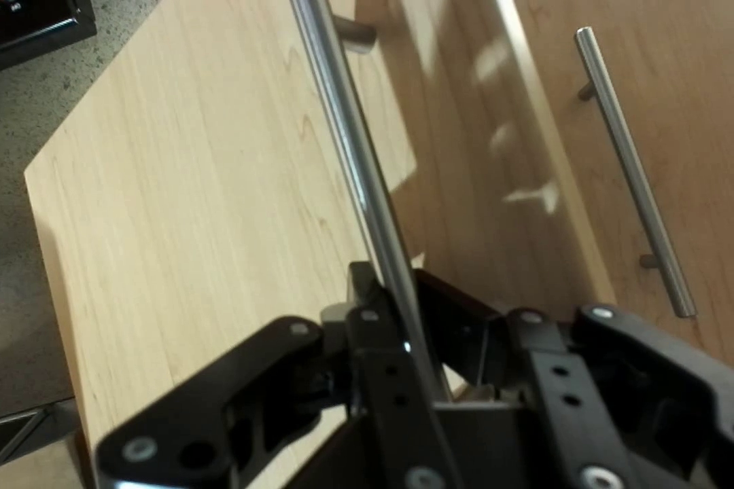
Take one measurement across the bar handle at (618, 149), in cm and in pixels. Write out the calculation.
True size ≈ 19.9 cm
Edges: (575, 34), (680, 316)
Apparent size = sqrt((680 - 575)^2 + (316 - 34)^2) = 301 px
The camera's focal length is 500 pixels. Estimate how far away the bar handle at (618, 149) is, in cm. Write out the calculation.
Depth = focal length * true size / apparent size = 500 * 19.9 / 301 = 33.1 cm
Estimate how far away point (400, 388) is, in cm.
9.3
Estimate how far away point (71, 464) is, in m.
0.407
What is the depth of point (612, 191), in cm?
35.7
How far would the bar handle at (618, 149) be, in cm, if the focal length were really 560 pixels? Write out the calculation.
Depth = focal length * true size / apparent size = 560 * 19.9 / 301 = 37.0 cm
